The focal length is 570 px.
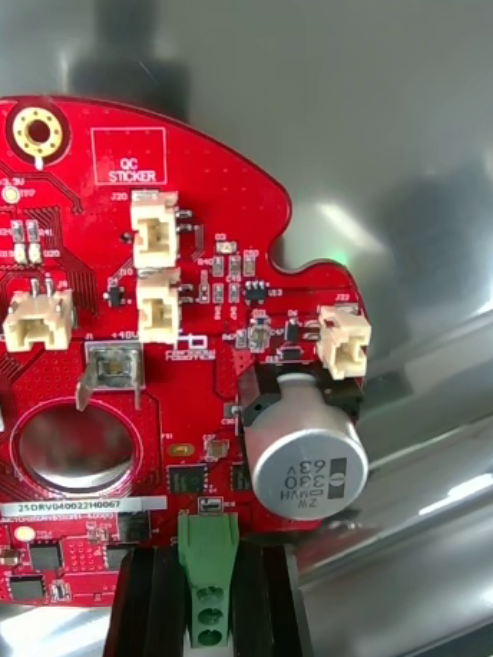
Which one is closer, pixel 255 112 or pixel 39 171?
pixel 39 171

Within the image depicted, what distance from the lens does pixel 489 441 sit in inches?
5.40

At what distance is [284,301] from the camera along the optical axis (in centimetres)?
9.0

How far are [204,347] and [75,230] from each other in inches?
1.08

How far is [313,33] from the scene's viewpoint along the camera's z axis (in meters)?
0.094

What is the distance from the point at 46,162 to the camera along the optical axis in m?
0.076

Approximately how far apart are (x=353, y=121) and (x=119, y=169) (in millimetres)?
46

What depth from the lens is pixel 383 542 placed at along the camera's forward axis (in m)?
0.143

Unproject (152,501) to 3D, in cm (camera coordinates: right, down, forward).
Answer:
(-1.7, 3.2, 10.4)

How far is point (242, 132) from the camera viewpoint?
98 mm

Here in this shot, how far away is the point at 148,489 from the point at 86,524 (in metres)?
0.014

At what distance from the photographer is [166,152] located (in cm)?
7.8

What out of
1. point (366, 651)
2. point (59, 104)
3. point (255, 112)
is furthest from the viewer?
point (366, 651)

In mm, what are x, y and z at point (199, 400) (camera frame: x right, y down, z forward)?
(-8, 12, 96)

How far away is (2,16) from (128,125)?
0.107 feet

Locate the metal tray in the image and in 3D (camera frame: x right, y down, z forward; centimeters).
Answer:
(357,43), at (1.9, -4.9, 9.6)

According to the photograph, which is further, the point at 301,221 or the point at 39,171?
the point at 301,221

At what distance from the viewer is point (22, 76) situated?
3.49 inches

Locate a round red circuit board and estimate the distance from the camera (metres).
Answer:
(102, 329), 0.088 metres
